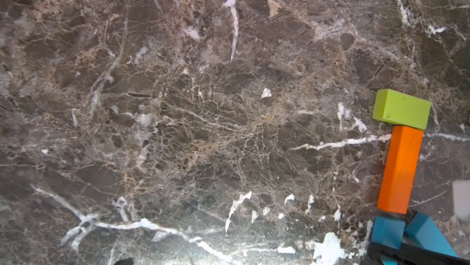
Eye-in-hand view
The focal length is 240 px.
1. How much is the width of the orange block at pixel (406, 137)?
33mm
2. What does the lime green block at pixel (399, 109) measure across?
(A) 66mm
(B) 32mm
(B)
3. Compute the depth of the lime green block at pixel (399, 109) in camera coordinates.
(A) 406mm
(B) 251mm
(B)
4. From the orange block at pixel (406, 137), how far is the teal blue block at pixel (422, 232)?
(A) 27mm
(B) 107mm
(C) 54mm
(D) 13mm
(B)
